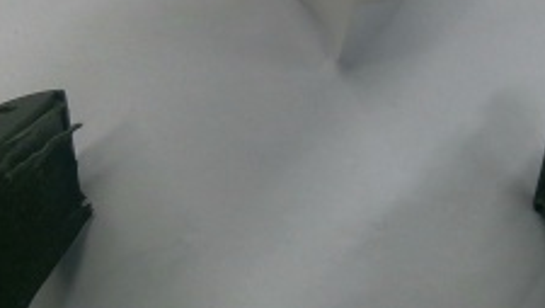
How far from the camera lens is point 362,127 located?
0.103m

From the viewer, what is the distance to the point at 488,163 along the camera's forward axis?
0.329 feet

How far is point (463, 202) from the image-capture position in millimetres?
98

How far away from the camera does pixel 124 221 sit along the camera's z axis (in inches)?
3.70

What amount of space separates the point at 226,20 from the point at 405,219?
0.182 feet

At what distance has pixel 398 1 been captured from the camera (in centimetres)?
11.3

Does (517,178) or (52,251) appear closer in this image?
(52,251)

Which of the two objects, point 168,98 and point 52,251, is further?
point 168,98

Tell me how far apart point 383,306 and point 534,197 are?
0.036 m

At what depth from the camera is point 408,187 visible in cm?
9.8

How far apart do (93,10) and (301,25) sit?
45mm

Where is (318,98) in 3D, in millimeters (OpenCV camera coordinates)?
(9, -11, 105)

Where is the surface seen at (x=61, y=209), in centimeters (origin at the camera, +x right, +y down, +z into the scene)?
(-3.2, 0.8, 8.1)

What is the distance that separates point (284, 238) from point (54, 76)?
0.187 feet

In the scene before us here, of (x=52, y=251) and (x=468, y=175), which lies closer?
(x=52, y=251)

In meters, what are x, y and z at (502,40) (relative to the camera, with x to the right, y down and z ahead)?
(0.049, -0.025, 0.111)

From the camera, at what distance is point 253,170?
0.098 meters

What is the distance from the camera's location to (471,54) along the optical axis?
11.0 cm

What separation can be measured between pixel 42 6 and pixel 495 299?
107 mm

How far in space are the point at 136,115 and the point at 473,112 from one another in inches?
2.63

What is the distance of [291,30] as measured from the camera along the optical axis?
11.1 cm
